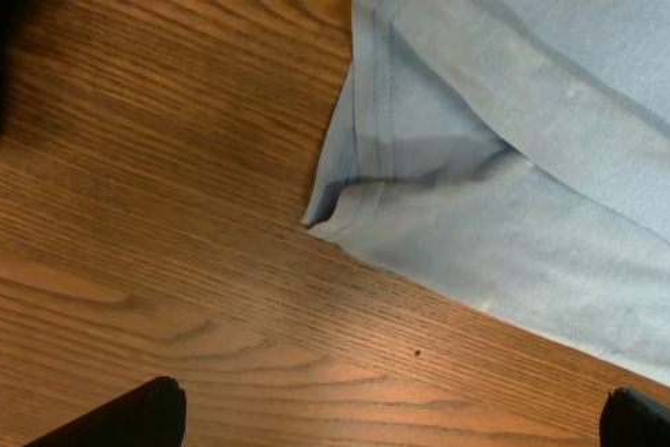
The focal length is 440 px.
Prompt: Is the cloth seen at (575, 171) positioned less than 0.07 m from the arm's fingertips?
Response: Nope.

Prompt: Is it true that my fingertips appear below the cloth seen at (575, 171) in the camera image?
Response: Yep.

